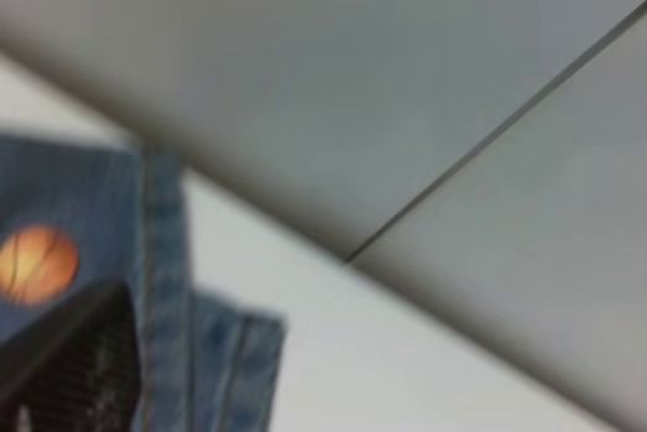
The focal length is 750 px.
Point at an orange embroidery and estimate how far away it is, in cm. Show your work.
Position in the image: (36, 261)
Edges: (39, 227), (39, 303)
Span in the image = 303 - 227 = 76 px
True span ≈ 3.1 cm
Distance = focal length · true span / span in the image = 750 · 3.1 / 76 = 30.6 cm
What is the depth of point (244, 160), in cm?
35.4
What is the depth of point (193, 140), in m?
0.353
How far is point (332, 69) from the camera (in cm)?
28.4
